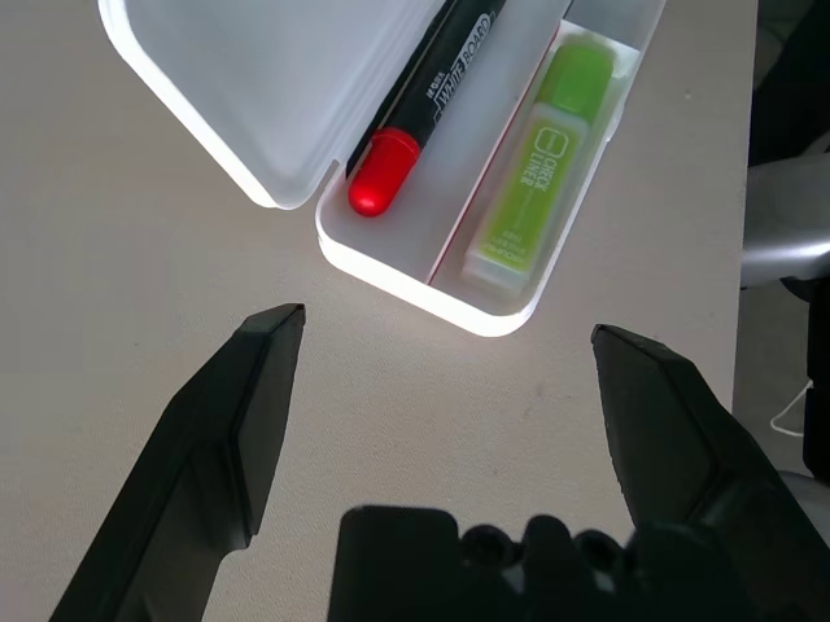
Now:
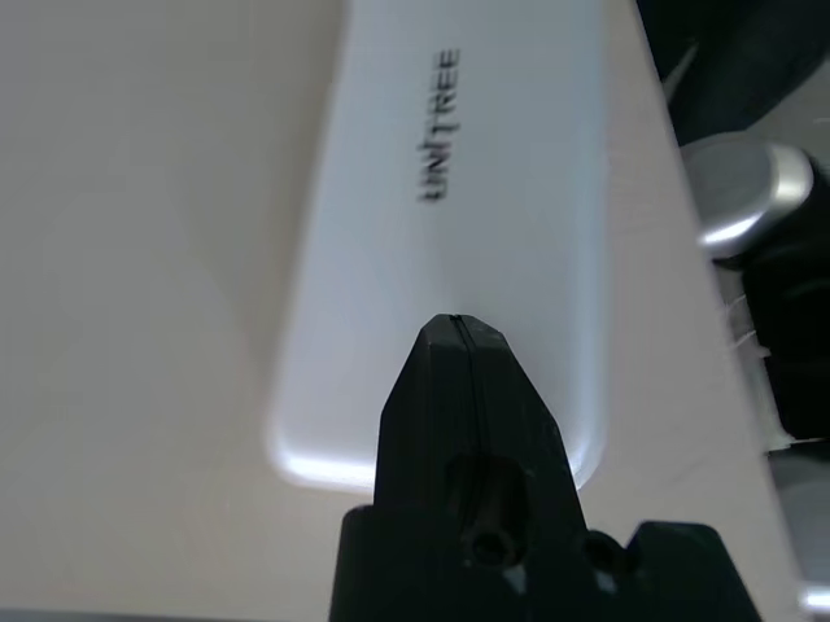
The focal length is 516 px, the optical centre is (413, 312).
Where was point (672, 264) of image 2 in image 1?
[696, 200]
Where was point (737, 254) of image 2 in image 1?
[811, 279]
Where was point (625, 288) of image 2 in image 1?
[642, 205]
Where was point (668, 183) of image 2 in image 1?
[722, 131]
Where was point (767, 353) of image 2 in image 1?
[810, 384]
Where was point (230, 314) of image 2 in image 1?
hidden
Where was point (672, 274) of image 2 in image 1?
[693, 207]
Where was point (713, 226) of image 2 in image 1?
[796, 240]
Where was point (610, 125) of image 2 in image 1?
[685, 69]
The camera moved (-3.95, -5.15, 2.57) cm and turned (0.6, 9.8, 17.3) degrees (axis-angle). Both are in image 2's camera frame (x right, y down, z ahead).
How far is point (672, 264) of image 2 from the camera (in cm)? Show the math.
In image 1: (696, 200)
Lens distortion: small
With the camera's turn undone = (696, 200) rotated by (-0.6, -9.8, -17.3) degrees = (550, 152)
Shift in x = 550 − 672 = -122 px
Pixels from centre = 550 − 413 = 137 px
Depth = (focal length × move right − pixels from centre × move ahead) / shift = (516 × (-3.95) − 137 × 2.57) / (-122) = (-2038.2 − 352.09) / (-122) = -2390.29 / (-122) = 19.6 cm
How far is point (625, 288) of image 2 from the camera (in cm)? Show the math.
In image 1: (642, 205)
Lens distortion: small
With the camera's turn undone = (642, 205) rotated by (-0.6, -9.8, -17.3) degrees = (506, 169)
Shift in x = 506 − 625 = -119 px
Pixels from centre = 506 − 413 = 93 px
Depth = (focal length × move right − pixels from centre × move ahead) / shift = (516 × (-3.95) − 93 × 2.57) / (-119) = (-2038.2 − 239.01) / (-119) = -2277.21 / (-119) = 19.1 cm
